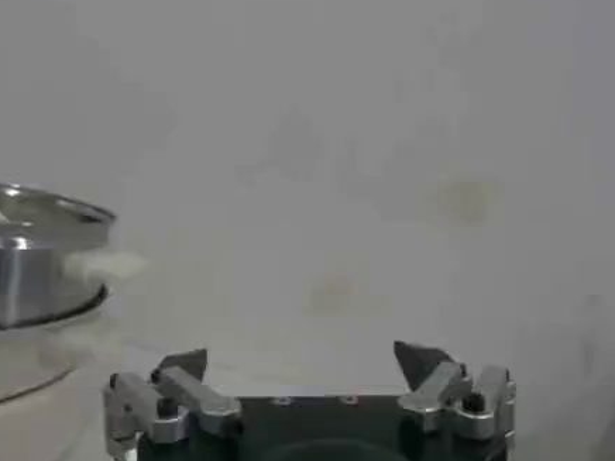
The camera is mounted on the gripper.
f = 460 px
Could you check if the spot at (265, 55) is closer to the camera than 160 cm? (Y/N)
Y

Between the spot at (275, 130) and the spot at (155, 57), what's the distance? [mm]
208 mm

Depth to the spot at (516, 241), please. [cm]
65.4 cm

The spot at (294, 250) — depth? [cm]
66.8 cm

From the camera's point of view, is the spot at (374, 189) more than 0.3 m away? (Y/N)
Y

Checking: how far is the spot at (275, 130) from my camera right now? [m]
0.657 m

